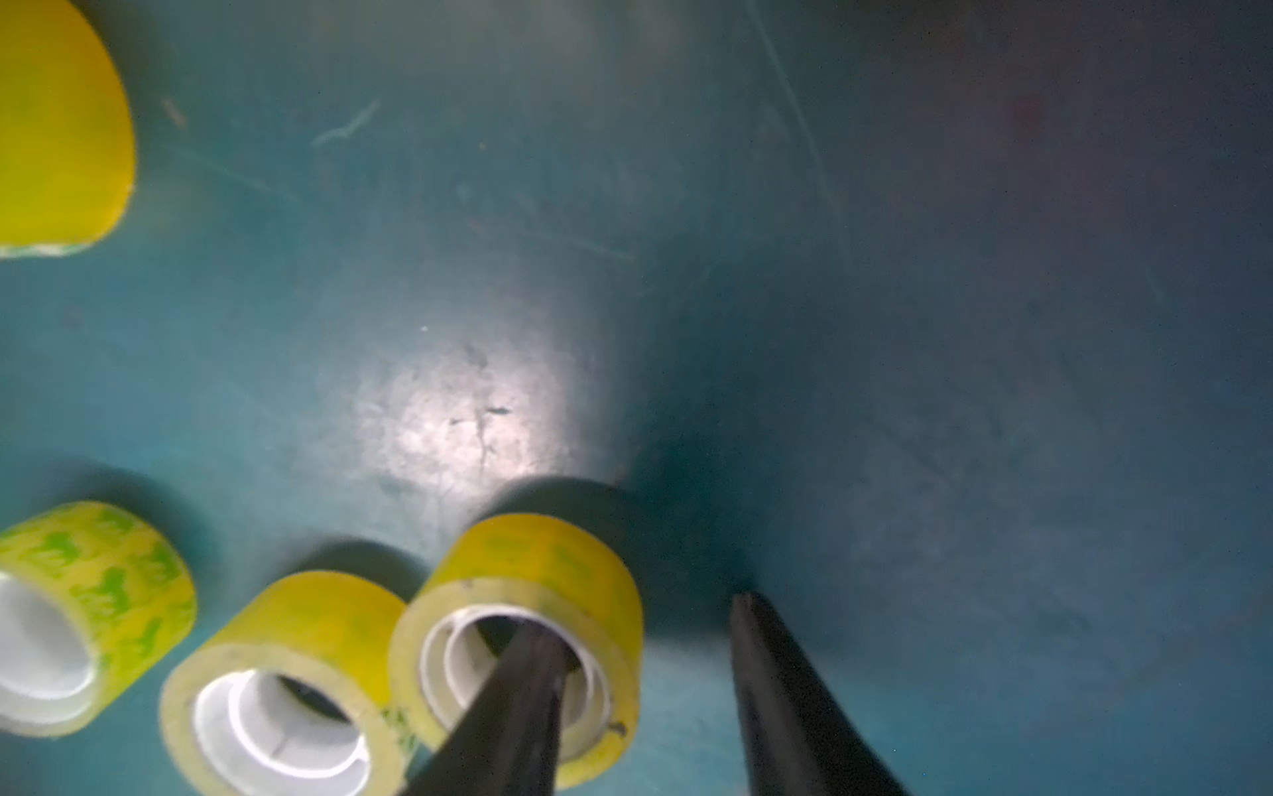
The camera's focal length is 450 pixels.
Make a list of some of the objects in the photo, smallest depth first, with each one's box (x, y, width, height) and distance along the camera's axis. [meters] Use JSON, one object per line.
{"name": "yellow tape roll", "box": [390, 514, 253, 274], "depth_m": 0.076}
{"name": "yellow tape roll", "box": [160, 571, 255, 225], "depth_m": 0.099}

